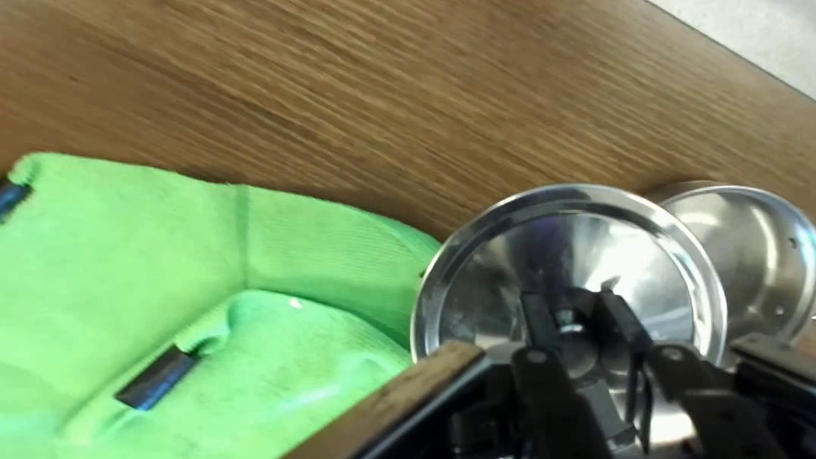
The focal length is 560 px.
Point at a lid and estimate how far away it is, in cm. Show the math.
Location: (573, 235)
Endpoints: (426, 271), (716, 275)
Span in the image = sqrt((716 - 426)**2 + (275 - 271)**2) = 290 px
Physical span ~ 9.2 cm
Distance from the camera = focal length * physical span / span in the image = 560 * 9.2 / 290 = 17.8 cm
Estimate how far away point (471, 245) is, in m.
0.17
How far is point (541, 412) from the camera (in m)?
0.10
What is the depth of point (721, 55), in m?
0.23
